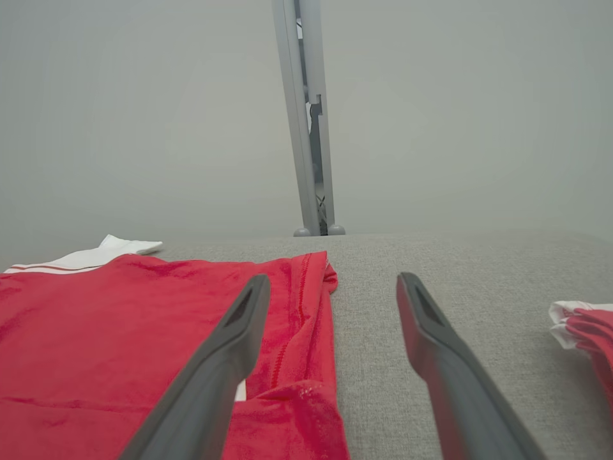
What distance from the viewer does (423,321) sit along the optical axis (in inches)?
3.21

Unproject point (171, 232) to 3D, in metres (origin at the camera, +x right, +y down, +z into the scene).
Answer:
(-0.315, 0.006, 0.757)

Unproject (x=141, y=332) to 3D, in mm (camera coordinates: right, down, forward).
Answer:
(-131, 81, 252)

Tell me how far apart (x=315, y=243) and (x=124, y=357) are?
222 millimetres

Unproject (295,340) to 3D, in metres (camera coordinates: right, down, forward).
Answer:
(-0.007, 0.071, 0.201)

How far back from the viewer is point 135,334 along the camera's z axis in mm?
250

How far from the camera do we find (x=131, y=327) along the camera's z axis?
0.260m

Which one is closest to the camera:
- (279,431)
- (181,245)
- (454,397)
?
(454,397)

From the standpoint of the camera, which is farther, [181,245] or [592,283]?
[181,245]

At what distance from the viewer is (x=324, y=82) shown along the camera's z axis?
60.1 cm

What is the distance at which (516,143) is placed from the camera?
0.595m

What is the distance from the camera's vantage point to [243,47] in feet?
1.939

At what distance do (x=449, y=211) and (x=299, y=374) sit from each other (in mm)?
591

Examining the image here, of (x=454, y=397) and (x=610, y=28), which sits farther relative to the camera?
(x=610, y=28)

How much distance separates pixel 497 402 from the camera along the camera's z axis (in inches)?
2.29

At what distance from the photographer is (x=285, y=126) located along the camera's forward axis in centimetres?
63.9

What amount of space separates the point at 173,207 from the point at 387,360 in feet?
2.124

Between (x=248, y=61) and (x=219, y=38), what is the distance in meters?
0.061

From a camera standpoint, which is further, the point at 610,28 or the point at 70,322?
the point at 610,28

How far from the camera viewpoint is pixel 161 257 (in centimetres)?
38.3

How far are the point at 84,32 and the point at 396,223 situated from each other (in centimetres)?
69.5

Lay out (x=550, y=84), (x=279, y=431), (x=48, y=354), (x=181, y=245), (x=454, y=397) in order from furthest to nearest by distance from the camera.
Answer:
(x=550, y=84)
(x=181, y=245)
(x=48, y=354)
(x=279, y=431)
(x=454, y=397)

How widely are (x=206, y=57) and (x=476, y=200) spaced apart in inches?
23.35
